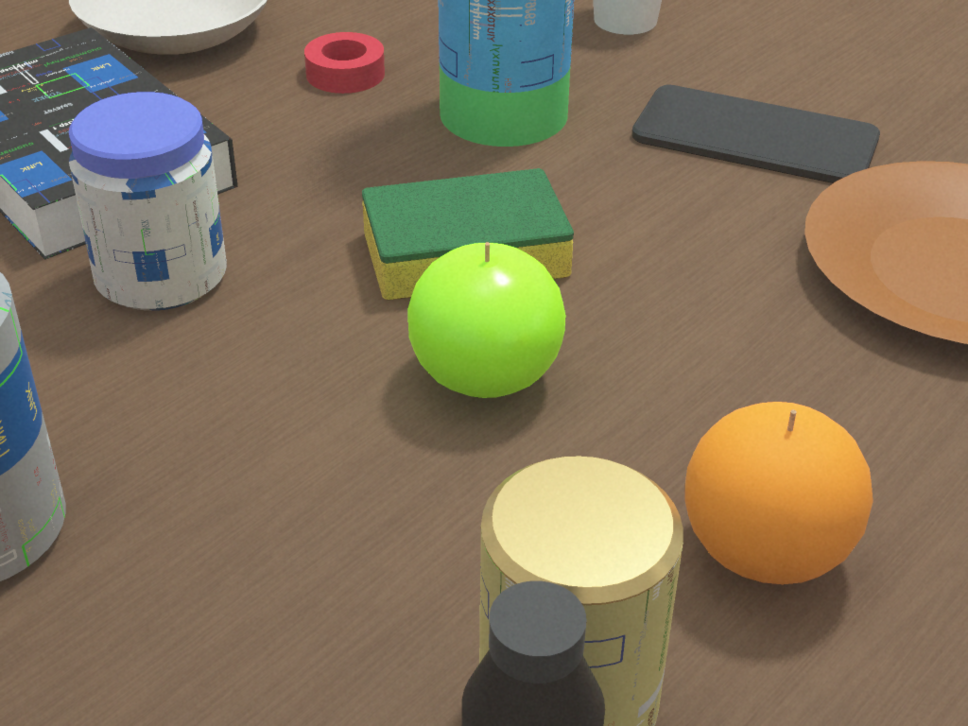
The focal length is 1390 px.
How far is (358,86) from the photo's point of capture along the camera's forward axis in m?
0.976

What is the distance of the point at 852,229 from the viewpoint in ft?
2.735

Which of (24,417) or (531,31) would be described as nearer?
(24,417)

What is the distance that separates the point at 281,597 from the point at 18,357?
0.154 m

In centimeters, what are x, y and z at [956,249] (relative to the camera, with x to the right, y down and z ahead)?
(28.1, -6.8, 82.9)

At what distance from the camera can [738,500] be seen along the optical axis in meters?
0.588

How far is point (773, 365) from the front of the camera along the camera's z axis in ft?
2.460

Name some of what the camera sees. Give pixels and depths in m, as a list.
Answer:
- can (596, 558): 0.493 m
- phone (756, 133): 0.923 m

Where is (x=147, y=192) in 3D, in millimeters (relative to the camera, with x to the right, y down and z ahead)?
(-176, -89, 727)

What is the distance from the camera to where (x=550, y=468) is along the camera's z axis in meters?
0.528

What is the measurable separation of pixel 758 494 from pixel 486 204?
29.3cm

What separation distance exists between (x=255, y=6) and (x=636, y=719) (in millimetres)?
686

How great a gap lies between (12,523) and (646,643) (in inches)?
11.19

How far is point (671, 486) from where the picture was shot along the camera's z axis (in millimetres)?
678

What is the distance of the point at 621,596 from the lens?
48.4cm

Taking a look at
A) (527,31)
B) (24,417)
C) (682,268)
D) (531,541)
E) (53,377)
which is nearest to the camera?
(531,541)

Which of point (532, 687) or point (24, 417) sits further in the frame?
point (24, 417)

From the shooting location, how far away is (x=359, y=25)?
105.8cm
